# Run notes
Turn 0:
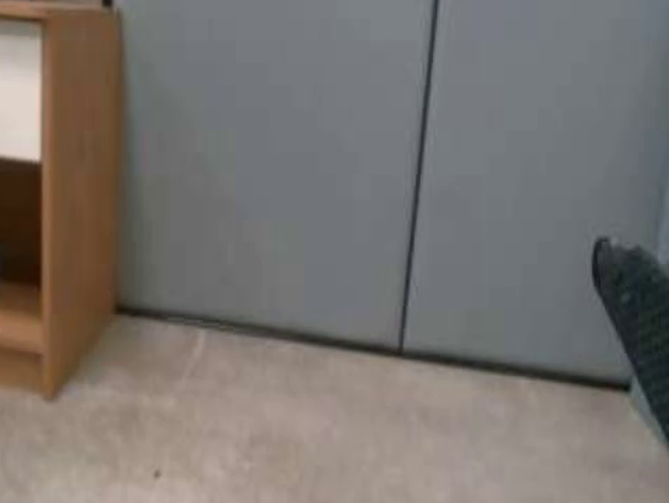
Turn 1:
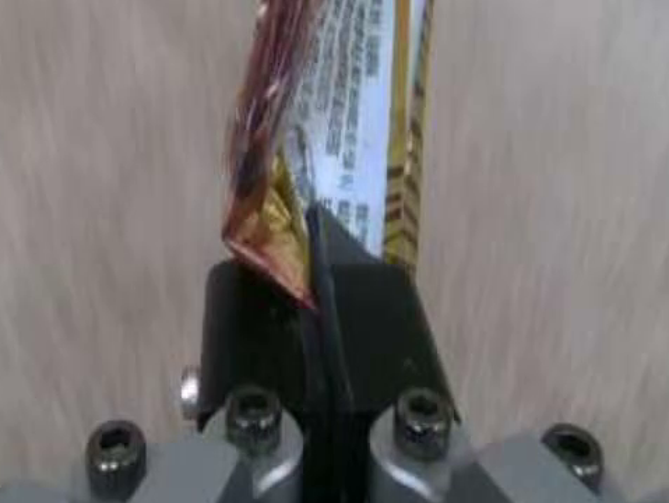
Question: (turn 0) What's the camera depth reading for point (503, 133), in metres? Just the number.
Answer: 1.22

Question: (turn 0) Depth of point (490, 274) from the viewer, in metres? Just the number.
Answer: 1.28

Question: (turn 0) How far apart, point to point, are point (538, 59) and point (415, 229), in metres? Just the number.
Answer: 0.30

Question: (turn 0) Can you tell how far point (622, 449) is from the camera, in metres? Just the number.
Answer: 1.11

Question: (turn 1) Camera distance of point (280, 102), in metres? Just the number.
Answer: 0.13

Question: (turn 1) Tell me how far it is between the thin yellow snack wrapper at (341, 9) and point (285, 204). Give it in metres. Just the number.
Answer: 0.03

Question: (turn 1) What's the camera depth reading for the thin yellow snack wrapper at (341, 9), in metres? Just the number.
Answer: 0.13

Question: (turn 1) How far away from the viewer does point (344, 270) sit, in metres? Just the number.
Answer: 0.13

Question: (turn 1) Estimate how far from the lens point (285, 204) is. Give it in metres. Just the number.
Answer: 0.13

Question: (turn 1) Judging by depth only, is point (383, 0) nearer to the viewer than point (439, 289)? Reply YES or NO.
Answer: YES

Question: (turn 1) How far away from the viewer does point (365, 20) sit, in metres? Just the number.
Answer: 0.13

